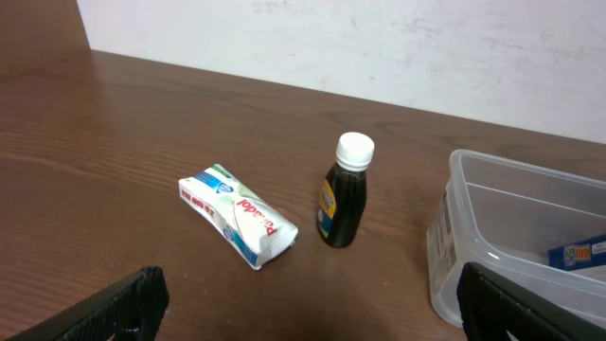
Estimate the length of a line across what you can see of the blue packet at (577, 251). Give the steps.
Actual size: about 2.5 cm
Opposite edges: (576, 242), (580, 268)
Apparent size = sqrt((580 - 576)^2 + (268 - 242)^2) = 26 px
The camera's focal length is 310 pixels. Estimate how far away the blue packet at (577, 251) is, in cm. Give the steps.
Distance from the camera = focal length * actual size / apparent size = 310 * 2.5 / 26 = 29.8 cm
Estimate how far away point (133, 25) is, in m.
0.595
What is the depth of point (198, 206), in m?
0.302
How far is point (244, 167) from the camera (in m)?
0.386
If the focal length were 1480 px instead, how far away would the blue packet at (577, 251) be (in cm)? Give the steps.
Distance from the camera = focal length * actual size / apparent size = 1480 * 2.5 / 26 = 142.3 cm
